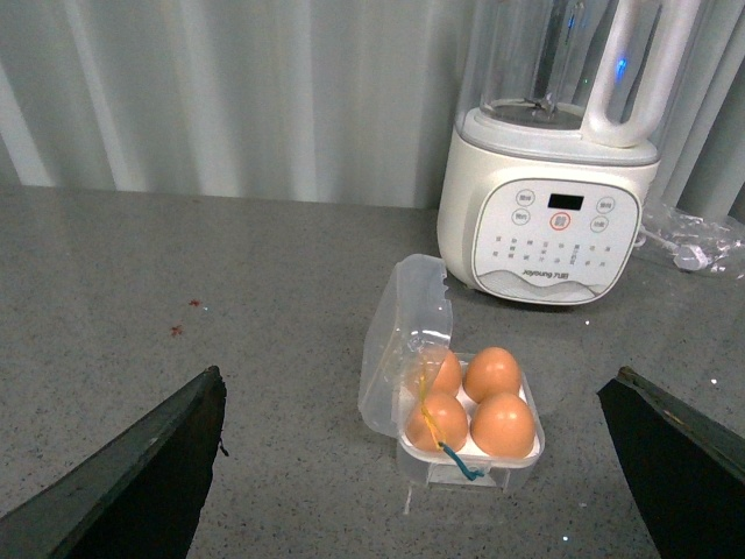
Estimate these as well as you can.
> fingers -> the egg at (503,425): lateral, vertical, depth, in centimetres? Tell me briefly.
7.7cm right, 16.1cm down and 13.9cm forward in the hand's frame.
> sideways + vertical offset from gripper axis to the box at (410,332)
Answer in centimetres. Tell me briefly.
Shift 1.2cm right and 7.7cm down.
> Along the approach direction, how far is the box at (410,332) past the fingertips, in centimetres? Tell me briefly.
12.7cm from the fingertips.
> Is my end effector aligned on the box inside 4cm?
no
